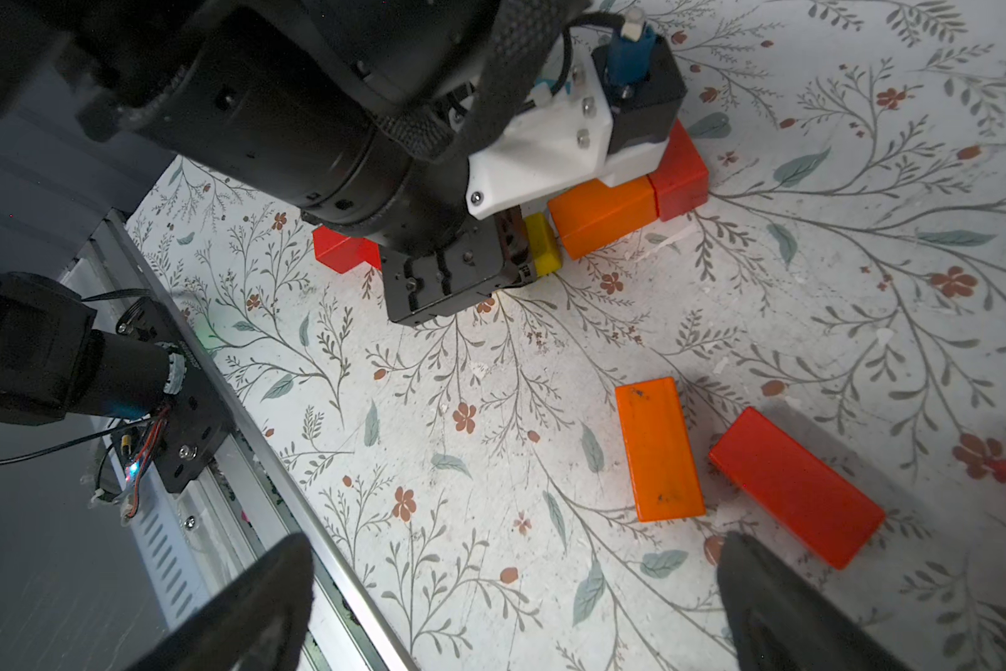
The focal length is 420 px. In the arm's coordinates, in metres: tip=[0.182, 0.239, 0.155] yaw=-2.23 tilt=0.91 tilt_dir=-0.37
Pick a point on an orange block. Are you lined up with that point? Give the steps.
Orange block: pixel (668, 496)
Spot straight below the gripper: (620, 531)
Gap right in the image ≈ 0.028 m
Gap up in the image ≈ 0.015 m
Image right, in the arm's axes = (cos(yaw), sin(yaw)) = (cos(-2.23), sin(-2.23)) = (-0.612, -0.790)
Image up, in the arm's axes = (-sin(yaw), cos(yaw)) = (0.790, -0.612)
Move = gap right × image right + gap up × image up = 0.028 × (-0.612, -0.790) + 0.015 × (0.790, -0.612) = (-0.005, -0.031) m
Goal = tip + move = (0.182, 0.239) + (-0.005, -0.031) = (0.177, 0.208) m
Distance to move = √((-0.005)² + (-0.031)²) = 0.031 m
Lined up (within 0.02 m)? 0.031 ≥ 0.02, so no
